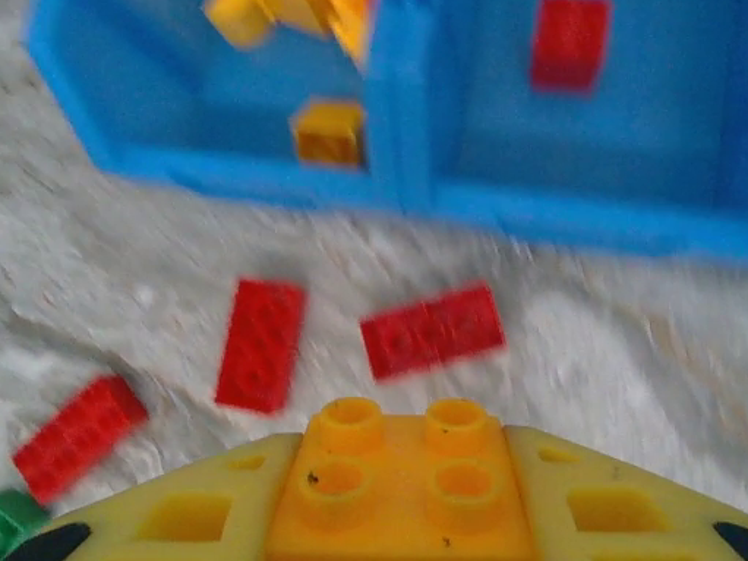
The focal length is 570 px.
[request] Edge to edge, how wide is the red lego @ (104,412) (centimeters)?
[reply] roughly 3 cm
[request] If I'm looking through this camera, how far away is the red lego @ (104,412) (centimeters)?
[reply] 29 cm from the camera.
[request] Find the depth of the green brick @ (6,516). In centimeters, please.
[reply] Looks like 29 cm.
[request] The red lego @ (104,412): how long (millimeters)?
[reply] Looks like 68 mm.
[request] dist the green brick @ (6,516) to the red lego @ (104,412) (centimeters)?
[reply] Around 7 cm, point to point.
